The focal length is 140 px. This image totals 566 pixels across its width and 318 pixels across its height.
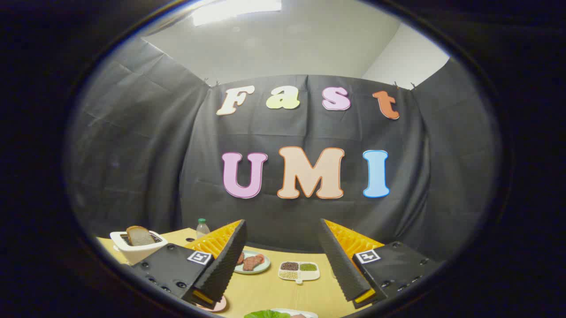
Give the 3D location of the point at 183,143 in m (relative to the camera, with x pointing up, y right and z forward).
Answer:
(0.185, -0.780, 0.879)

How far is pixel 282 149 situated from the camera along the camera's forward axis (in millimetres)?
809

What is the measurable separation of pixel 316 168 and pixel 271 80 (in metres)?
0.859

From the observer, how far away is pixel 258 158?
2.708 feet

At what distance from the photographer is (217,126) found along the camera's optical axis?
0.936m

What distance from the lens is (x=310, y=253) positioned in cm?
65.0

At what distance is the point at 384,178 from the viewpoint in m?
0.682

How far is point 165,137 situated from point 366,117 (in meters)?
1.353

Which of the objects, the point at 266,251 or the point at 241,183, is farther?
the point at 241,183

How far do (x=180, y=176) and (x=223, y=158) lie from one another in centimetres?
40.8

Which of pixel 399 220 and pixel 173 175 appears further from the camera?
pixel 173 175

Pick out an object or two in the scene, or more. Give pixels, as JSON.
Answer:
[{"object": "toaster", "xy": [137, 248]}]

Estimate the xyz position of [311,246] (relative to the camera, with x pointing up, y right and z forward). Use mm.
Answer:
(-527, 135, 683)

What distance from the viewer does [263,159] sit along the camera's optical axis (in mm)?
819

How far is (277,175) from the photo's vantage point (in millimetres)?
791

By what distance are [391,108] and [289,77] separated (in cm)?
80.5

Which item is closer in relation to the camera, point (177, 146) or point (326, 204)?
point (326, 204)

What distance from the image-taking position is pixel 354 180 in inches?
28.12
